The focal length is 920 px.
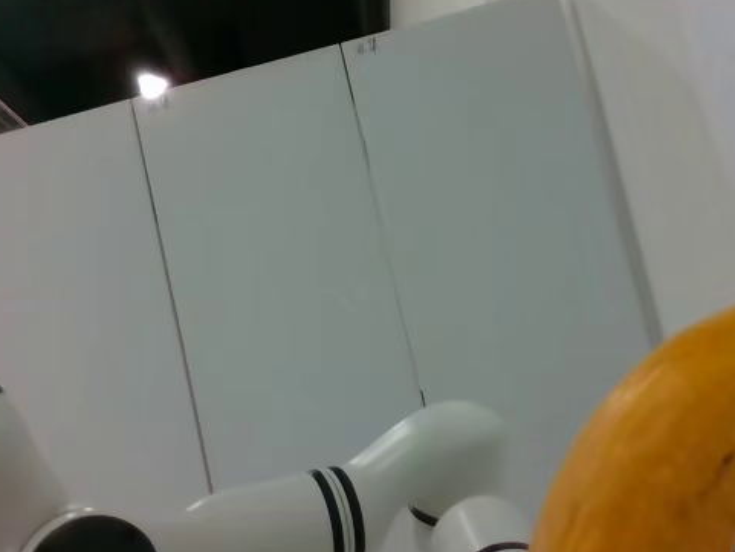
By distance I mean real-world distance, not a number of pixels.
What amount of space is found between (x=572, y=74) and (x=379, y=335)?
0.520 m

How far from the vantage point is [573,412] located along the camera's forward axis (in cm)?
143.0

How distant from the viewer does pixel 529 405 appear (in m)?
1.442

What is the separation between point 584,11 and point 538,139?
203 mm

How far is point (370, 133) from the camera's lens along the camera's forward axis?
5.039 feet

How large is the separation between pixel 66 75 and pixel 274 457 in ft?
11.997

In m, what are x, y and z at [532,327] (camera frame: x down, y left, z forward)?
(0.082, -0.261, 1.456)

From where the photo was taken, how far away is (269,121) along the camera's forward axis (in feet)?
5.135

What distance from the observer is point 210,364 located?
152.8 centimetres

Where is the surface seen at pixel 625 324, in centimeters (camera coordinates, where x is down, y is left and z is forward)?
(7.6, -40.1, 143.4)

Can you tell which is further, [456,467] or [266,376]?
[266,376]

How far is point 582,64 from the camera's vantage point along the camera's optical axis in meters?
1.490

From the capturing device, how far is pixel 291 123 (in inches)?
61.39

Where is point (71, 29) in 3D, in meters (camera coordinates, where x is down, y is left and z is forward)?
(-1.121, 1.351, 4.313)

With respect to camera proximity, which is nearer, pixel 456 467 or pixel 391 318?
pixel 456 467

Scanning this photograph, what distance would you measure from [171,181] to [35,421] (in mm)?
457

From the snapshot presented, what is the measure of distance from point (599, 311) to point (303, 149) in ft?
1.808

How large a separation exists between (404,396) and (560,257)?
0.332m

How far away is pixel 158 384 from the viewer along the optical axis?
5.037 feet

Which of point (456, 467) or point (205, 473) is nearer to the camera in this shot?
point (456, 467)

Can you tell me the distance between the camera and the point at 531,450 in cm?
143.3
